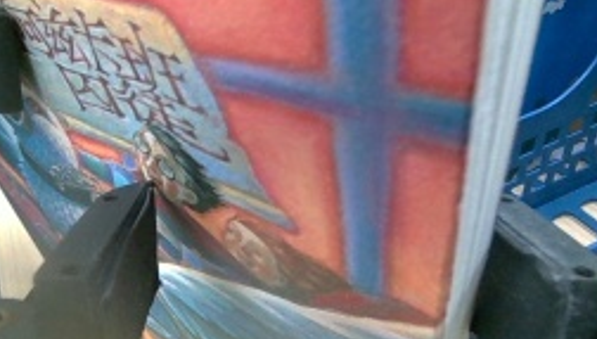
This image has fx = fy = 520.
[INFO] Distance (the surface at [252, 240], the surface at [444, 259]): 4 centimeters
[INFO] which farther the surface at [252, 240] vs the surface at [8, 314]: the surface at [252, 240]
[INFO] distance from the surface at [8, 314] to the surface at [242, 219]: 5 centimeters
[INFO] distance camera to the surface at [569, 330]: 7 centimeters
